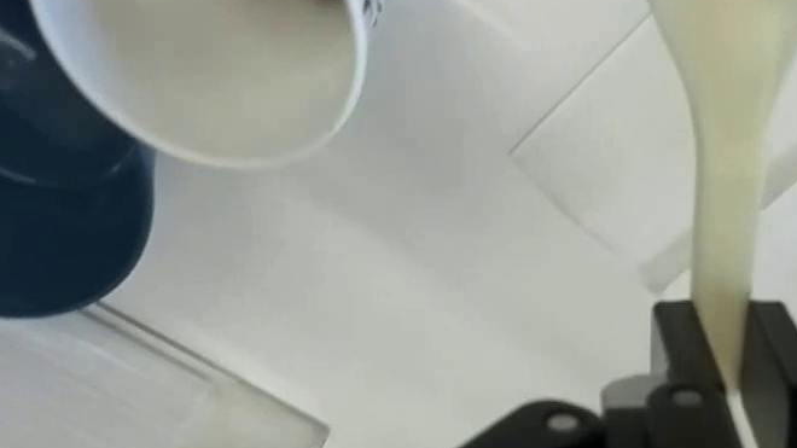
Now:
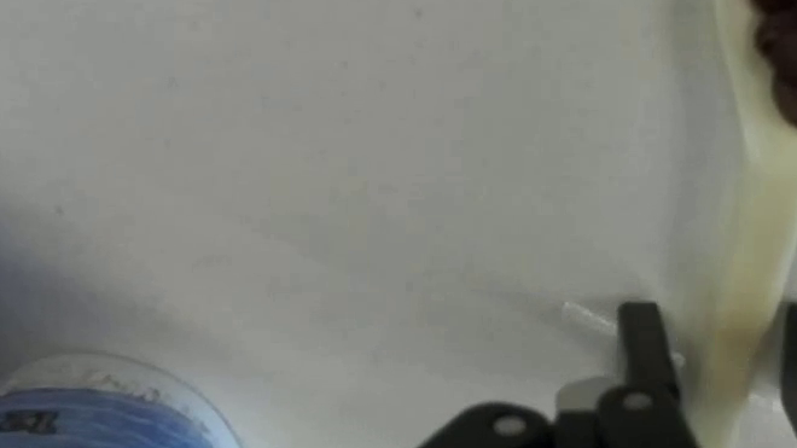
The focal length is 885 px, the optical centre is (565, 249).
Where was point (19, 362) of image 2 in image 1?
out of view
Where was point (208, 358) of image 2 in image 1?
out of view
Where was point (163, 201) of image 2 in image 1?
out of view
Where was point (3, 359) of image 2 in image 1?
out of view
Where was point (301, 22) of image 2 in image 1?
out of view
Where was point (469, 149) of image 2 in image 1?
out of view
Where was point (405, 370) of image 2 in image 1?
out of view
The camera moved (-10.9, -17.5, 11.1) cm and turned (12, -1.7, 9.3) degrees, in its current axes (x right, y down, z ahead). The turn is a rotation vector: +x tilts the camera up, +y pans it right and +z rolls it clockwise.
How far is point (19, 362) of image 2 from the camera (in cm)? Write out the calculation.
Same point in image 1: out of view, so can't triangulate
Depth ≈ 18.8 cm
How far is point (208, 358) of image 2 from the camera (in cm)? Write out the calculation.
Same point in image 1: out of view, so can't triangulate
Depth ≈ 18.4 cm
